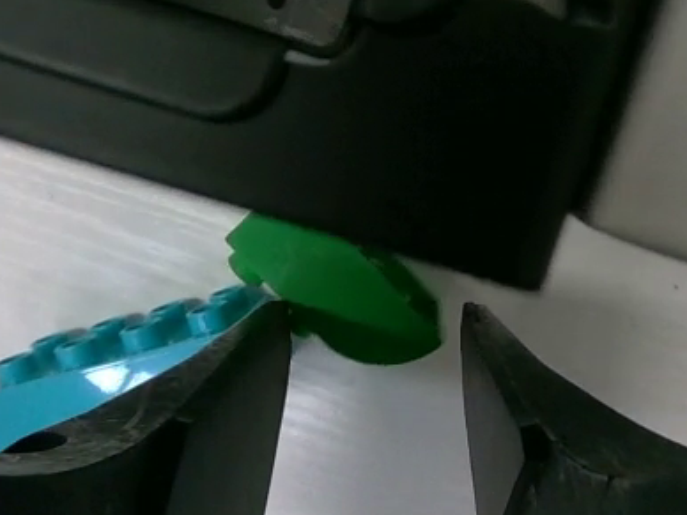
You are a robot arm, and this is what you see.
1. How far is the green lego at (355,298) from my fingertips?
0.007 m
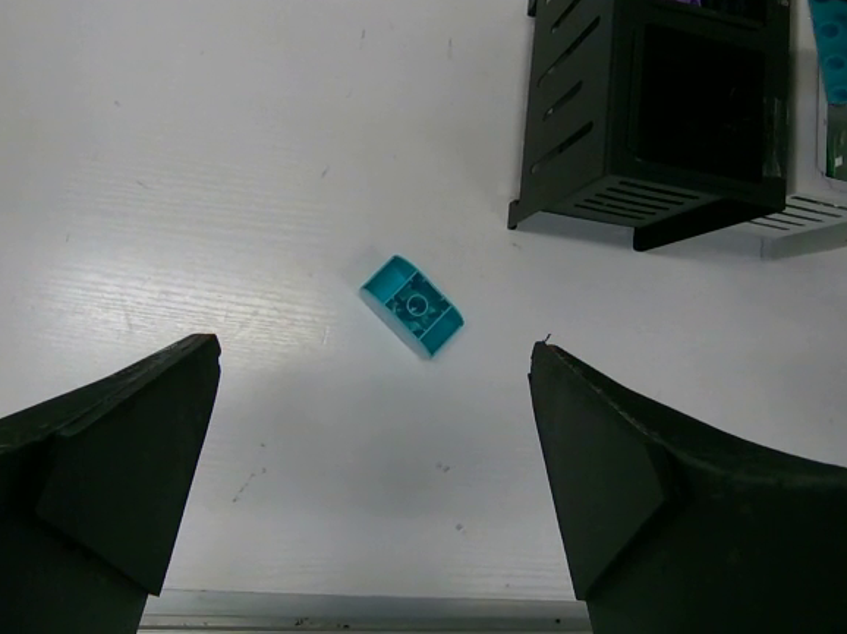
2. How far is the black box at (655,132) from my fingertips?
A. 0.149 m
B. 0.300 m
B
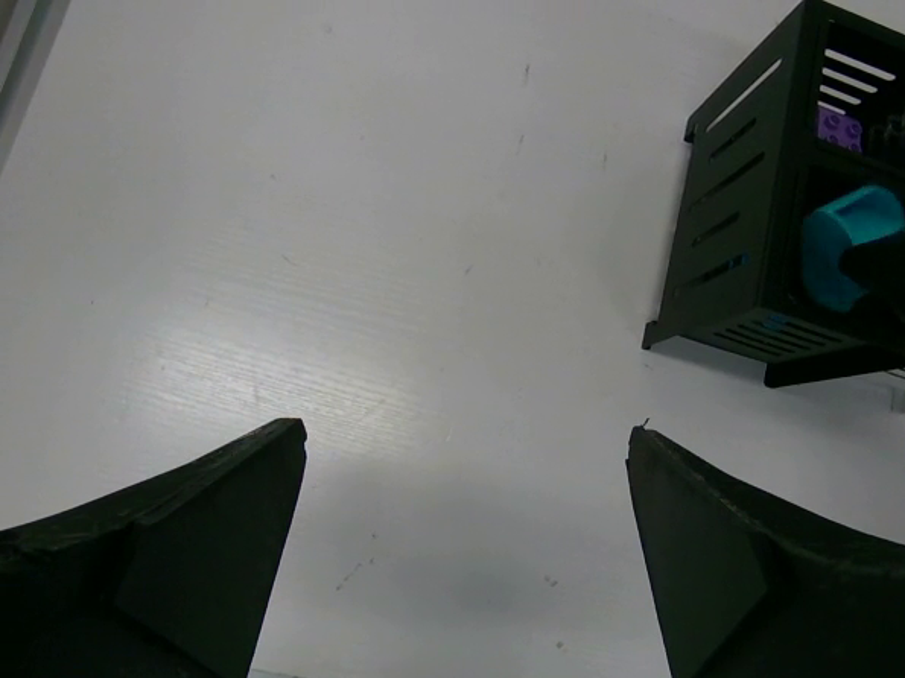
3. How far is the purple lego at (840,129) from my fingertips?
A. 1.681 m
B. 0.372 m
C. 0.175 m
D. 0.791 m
B
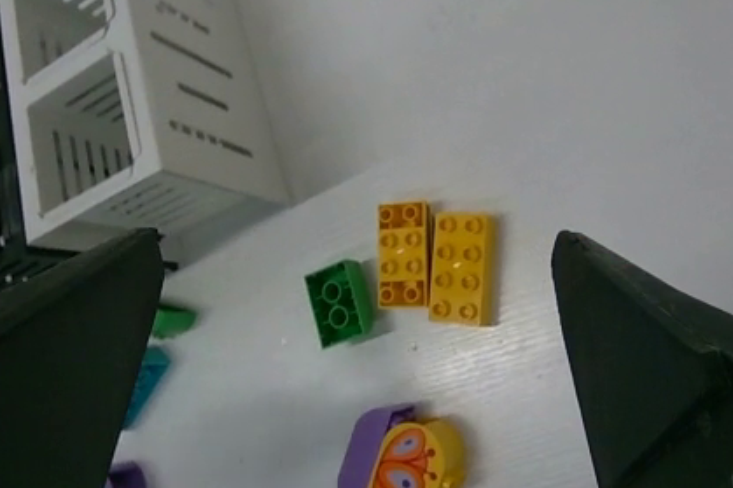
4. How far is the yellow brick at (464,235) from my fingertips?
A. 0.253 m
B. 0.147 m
A
